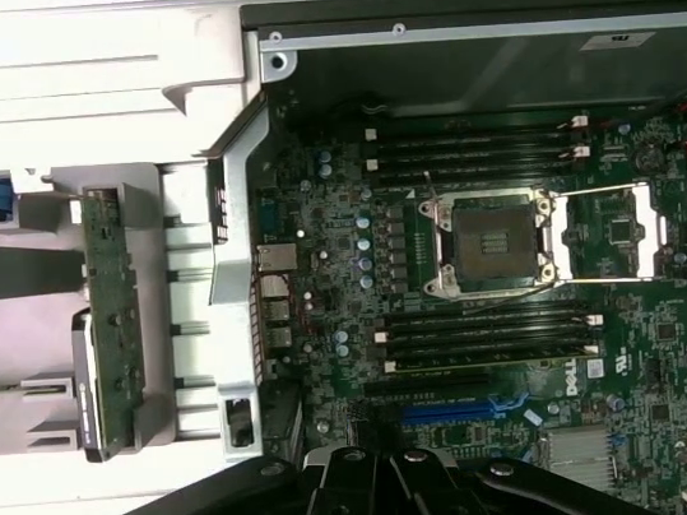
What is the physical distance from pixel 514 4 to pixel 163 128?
261mm

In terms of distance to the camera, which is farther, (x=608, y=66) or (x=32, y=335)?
(x=32, y=335)

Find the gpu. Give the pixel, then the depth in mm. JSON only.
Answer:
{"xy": [110, 320], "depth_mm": 306}

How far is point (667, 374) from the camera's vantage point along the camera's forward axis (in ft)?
1.169

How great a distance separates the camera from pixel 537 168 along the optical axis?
35.2 cm

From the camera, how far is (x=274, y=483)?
9.8 cm

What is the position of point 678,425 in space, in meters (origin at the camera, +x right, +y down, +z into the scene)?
(0.243, 0.122, 0.356)

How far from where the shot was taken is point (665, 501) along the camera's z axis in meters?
0.356

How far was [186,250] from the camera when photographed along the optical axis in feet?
1.217

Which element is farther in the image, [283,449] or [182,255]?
[182,255]

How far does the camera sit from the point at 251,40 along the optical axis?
204 mm

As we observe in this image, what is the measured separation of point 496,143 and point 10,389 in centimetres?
38.3

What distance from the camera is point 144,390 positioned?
0.361 meters

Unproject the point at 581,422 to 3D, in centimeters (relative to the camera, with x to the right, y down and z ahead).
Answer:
(17.1, 11.9, 35.5)

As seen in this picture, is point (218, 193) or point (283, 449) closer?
point (218, 193)

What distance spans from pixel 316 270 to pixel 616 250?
0.214 meters

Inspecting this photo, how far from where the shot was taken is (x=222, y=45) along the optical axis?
0.661ft

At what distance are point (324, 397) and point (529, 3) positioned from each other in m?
0.267
